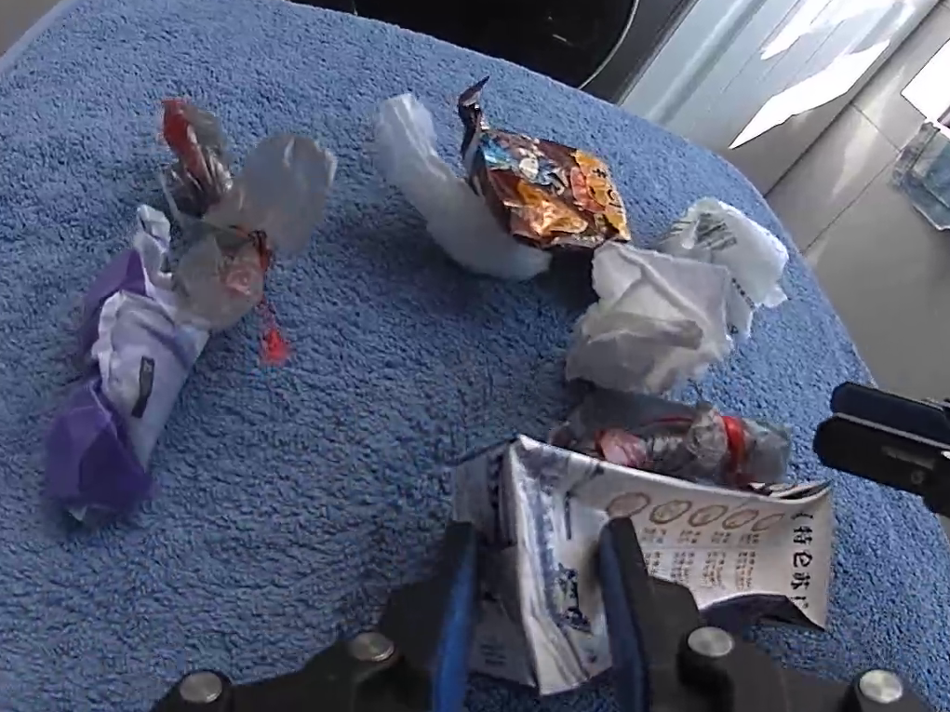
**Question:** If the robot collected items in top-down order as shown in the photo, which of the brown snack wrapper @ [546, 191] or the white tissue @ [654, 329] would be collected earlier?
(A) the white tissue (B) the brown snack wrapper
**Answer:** (B) the brown snack wrapper

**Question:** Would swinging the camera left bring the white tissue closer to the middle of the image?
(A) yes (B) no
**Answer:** (B) no

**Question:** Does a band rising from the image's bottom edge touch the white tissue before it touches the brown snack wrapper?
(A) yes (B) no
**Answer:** (A) yes

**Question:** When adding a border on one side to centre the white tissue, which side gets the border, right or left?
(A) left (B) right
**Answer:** (B) right

